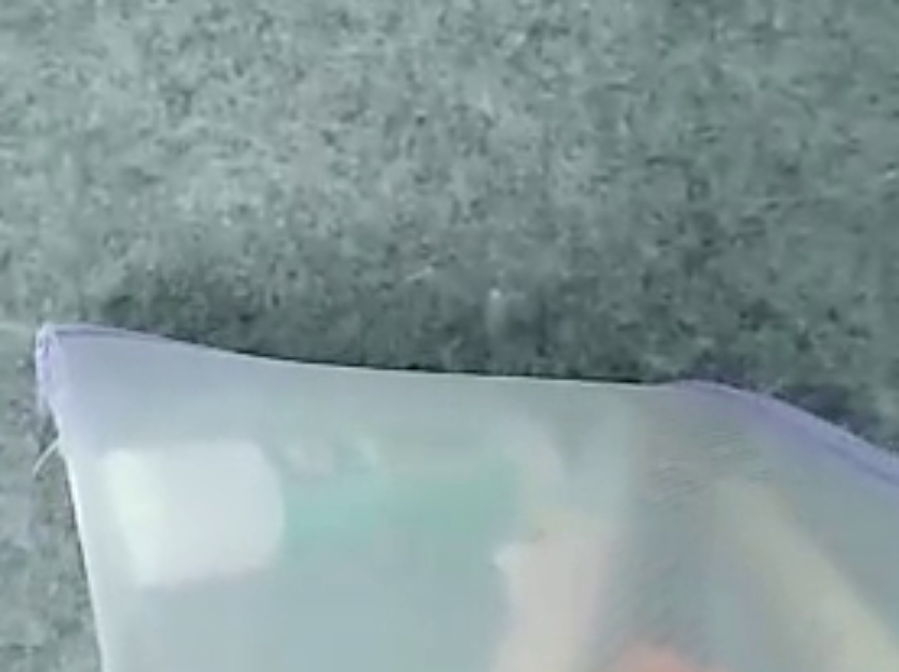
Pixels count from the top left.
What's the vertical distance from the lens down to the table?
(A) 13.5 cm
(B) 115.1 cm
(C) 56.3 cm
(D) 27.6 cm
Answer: D
